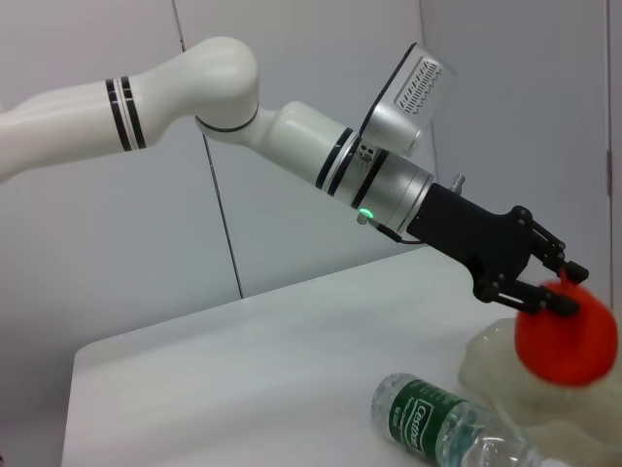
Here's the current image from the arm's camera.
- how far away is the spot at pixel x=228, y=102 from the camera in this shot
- The z-distance from the camera to the spot at pixel x=228, y=102 is 0.436 m.
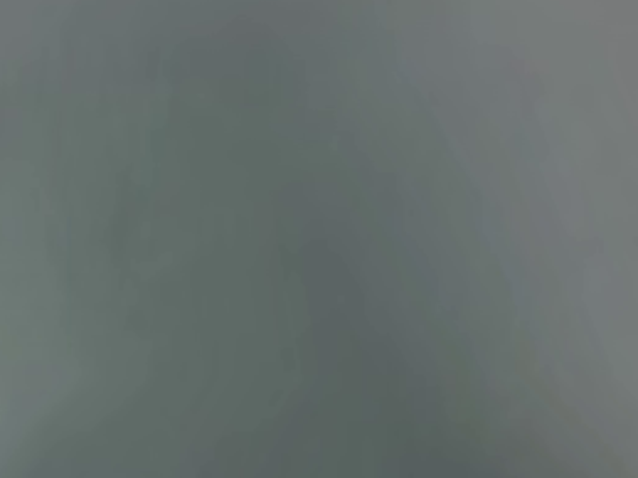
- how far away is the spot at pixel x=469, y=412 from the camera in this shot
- The z-distance from the camera to the spot at pixel x=469, y=412 is 0.173 m.
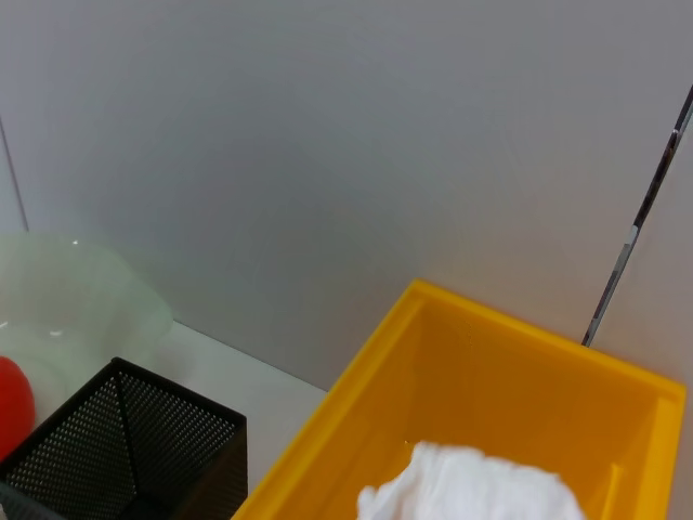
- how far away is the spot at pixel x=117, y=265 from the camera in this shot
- The z-distance from the camera to the spot at pixel x=117, y=265 is 0.439 m.
